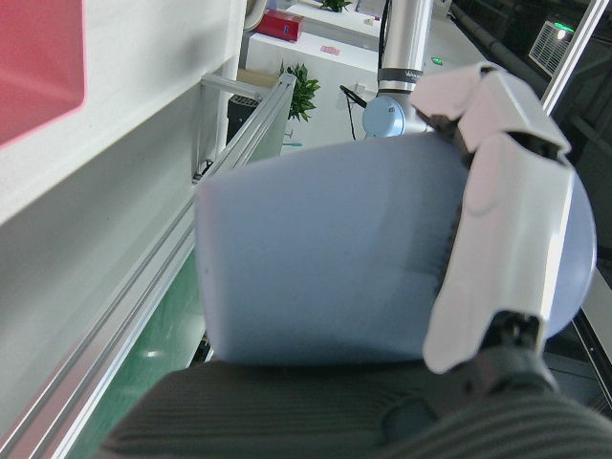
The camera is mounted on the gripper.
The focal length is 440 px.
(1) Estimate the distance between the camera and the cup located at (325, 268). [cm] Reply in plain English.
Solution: In camera coordinates, the cup located at (325, 268) has a depth of 13.0 centimeters.
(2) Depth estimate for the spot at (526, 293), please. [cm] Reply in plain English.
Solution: In camera coordinates, the spot at (526, 293) has a depth of 8.2 centimeters.
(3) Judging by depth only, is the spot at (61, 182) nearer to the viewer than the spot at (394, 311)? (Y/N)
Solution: N
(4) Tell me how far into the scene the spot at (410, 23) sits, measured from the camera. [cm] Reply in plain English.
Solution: Looking through the camera, the spot at (410, 23) is about 74.2 centimeters away.
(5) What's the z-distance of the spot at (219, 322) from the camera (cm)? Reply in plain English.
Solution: In camera coordinates, the spot at (219, 322) has a depth of 12.2 centimeters.
